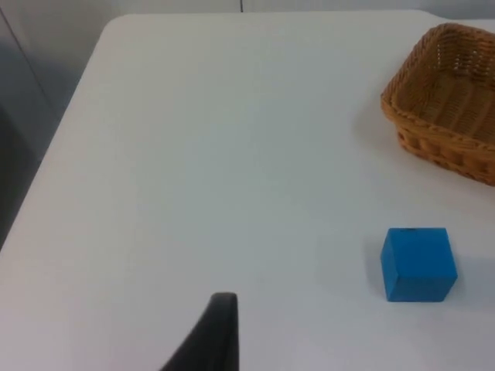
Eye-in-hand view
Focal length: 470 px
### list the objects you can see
cube, wicker basket, white table, black gripper tip

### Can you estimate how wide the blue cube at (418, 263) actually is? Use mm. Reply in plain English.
The blue cube at (418, 263) has a width of 66 millimeters.

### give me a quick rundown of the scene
A mostly bare white tabletop has a blue cube on the right side, with a brown woven basket above it, cut off by the right edge. A dark gripper part pokes in from the bottom of the frame.

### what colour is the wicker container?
brown

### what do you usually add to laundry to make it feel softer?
fabric softener

